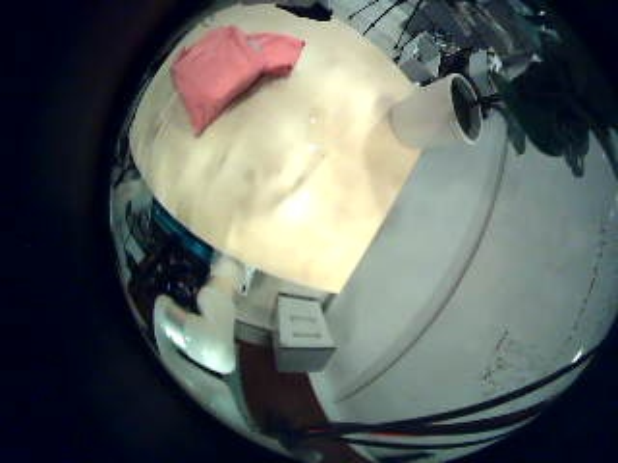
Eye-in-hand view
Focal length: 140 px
Query: which is nearer, point column 304, row 108 or point column 288, row 276
Result: Point column 304, row 108.
Query: Give me the range from the camera to point column 340, row 178. In mm, please. No need to be exact.
Result: Approximately 376 mm.
Query: Point column 375, row 139 or point column 253, row 191, which one's closer?
Result: Point column 253, row 191.
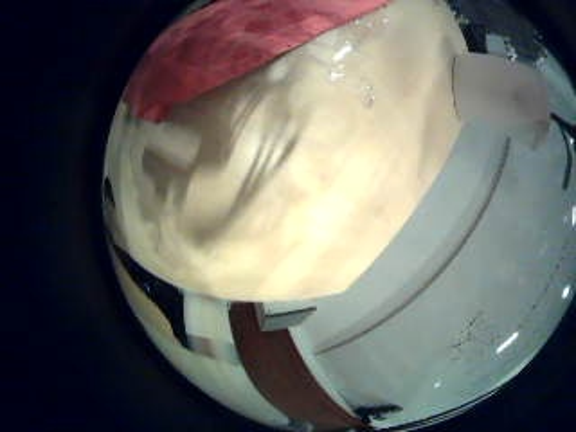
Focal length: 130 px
Query: which is nearer, point column 341, row 245 or point column 234, row 141
Result: Point column 234, row 141.
Query: Give me the range from the camera to point column 251, row 157. In mm, please. No need to be exact.
Result: Approximately 92 mm.
Query: Point column 468, row 191 or point column 384, row 162, which one's closer?
Result: Point column 384, row 162.
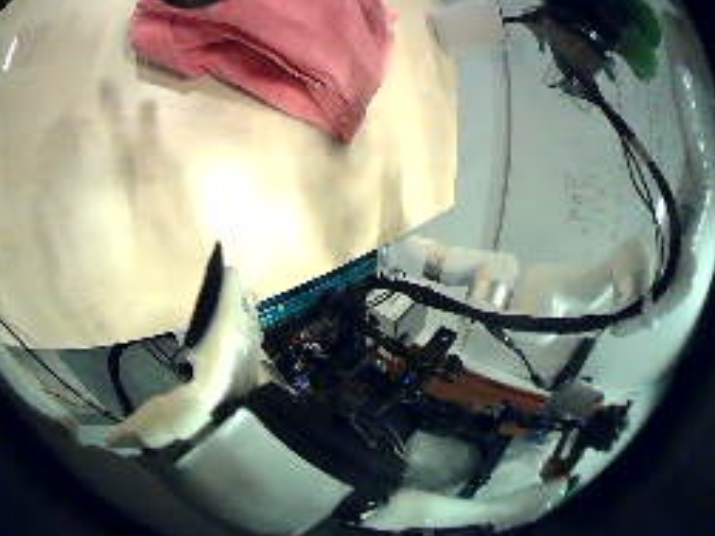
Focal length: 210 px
Query: which is nearer, point column 205, row 89 or point column 469, row 123
Result: Point column 205, row 89.
Query: Give me the range from the camera to point column 157, row 256. In mm, please. No need to be exact.
Result: Approximately 178 mm.
Query: Point column 177, row 97 or point column 520, row 205, which one's closer?
Result: Point column 177, row 97.
